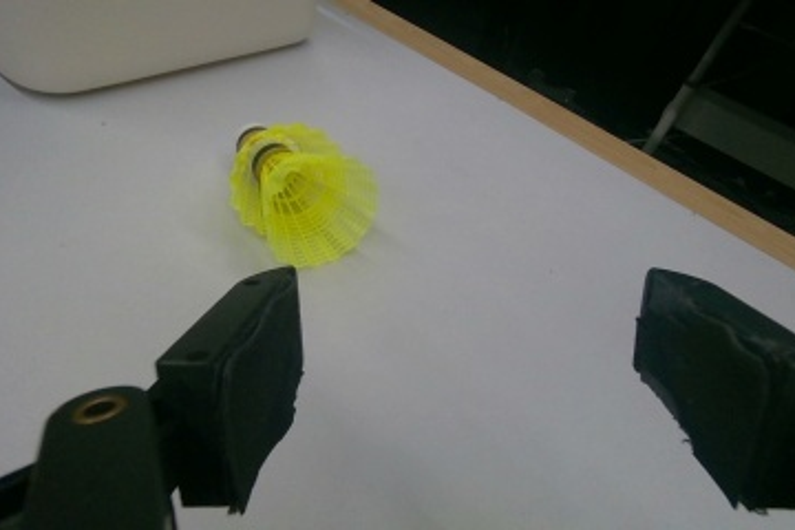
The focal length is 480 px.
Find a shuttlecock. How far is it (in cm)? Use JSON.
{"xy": [303, 193], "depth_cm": 28.0}
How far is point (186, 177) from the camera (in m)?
0.287
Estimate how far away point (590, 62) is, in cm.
157.1
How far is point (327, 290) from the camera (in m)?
0.253
